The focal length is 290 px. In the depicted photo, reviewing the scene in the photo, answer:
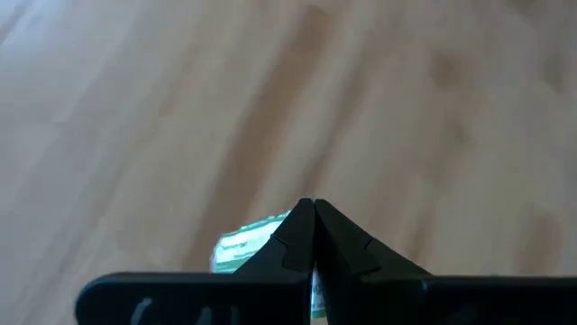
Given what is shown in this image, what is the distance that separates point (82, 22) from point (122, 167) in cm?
14.3

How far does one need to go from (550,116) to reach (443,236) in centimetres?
16.6

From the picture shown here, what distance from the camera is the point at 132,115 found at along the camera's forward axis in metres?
0.247

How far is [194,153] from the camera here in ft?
0.803

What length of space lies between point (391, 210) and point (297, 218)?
0.182 metres

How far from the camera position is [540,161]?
268 millimetres

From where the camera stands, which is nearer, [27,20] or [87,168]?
[87,168]

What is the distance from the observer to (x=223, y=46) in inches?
10.51

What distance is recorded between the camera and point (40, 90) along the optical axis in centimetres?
24.6

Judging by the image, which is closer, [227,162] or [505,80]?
[227,162]

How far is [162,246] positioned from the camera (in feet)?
0.747

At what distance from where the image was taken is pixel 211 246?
9.07 inches

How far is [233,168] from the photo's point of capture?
245 mm

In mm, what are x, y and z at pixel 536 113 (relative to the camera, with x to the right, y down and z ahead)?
(238, -50, 279)

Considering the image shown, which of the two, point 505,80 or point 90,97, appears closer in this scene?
point 90,97

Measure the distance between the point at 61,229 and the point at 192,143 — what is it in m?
0.119

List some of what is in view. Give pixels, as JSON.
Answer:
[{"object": "pale green-printed packet", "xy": [248, 244]}]

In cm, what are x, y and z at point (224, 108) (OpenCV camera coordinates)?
(-5.8, -5.0, 25.5)
